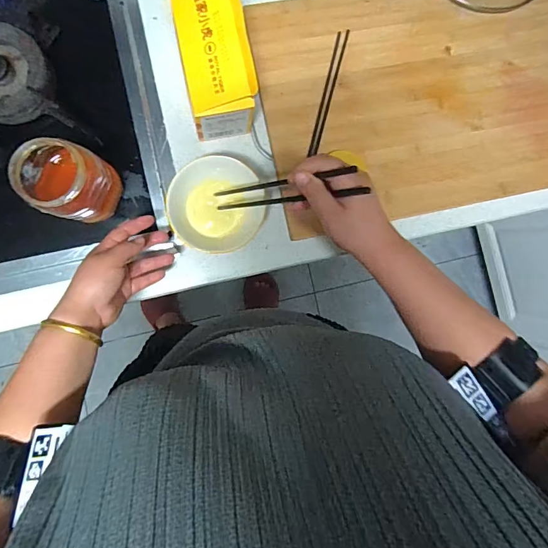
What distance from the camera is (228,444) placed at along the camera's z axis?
0.859ft

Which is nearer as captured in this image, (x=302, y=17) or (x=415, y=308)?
(x=415, y=308)

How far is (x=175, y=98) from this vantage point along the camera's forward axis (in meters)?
0.565

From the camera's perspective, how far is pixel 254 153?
0.571m

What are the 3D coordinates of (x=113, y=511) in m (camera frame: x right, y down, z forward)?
(-0.086, 0.124, 0.234)

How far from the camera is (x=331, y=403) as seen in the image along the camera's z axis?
0.281 metres

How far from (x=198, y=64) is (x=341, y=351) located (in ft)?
1.147

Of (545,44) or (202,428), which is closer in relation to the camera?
(202,428)

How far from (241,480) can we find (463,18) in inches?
26.67

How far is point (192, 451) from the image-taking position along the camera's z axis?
9.99 inches

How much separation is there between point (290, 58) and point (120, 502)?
0.550 m

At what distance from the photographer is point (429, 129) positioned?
0.579 meters

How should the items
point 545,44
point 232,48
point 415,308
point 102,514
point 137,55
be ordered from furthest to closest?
1. point 545,44
2. point 137,55
3. point 232,48
4. point 415,308
5. point 102,514

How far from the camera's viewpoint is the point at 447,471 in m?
0.232

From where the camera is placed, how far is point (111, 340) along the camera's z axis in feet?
4.157

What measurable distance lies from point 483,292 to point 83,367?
1.386 metres

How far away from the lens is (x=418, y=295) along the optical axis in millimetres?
381

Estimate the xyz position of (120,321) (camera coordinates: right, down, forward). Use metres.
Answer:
(-0.479, 0.135, 1.282)

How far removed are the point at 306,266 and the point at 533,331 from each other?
0.680 meters

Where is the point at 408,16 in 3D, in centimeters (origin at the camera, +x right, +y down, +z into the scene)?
(20.1, -38.7, 56.0)

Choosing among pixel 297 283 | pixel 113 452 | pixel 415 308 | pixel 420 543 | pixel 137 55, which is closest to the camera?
pixel 420 543

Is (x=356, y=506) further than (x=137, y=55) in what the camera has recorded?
No

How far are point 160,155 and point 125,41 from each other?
0.172 metres
